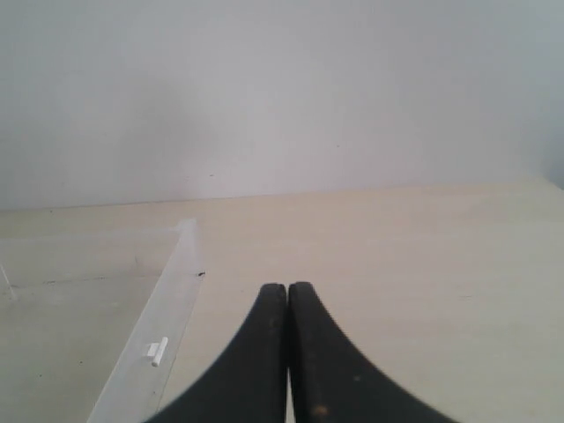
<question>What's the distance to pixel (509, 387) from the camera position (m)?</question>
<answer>0.351 m</answer>
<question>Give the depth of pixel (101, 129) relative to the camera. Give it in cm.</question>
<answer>67.5 cm</answer>
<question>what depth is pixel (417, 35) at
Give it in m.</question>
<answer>0.613 m</answer>
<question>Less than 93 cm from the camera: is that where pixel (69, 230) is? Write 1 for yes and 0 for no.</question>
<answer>1</answer>
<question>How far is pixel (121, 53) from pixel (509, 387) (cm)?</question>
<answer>60.6 cm</answer>
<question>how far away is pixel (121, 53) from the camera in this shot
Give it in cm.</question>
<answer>62.1 cm</answer>
